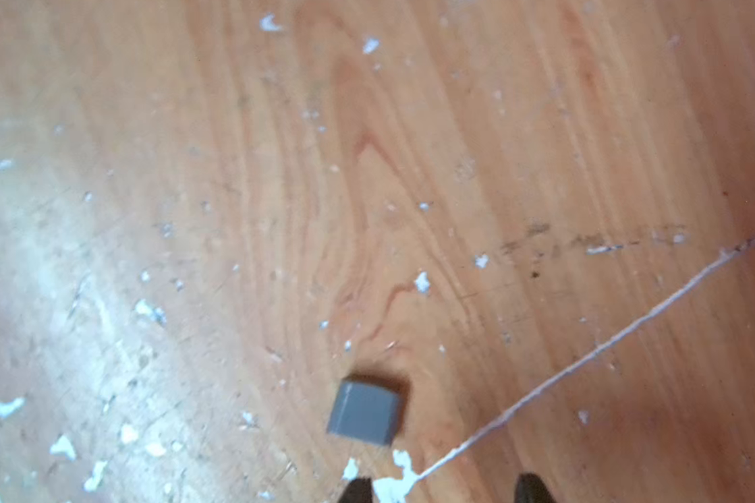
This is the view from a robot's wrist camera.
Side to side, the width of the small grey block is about 1.9cm.
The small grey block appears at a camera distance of 13.0cm.
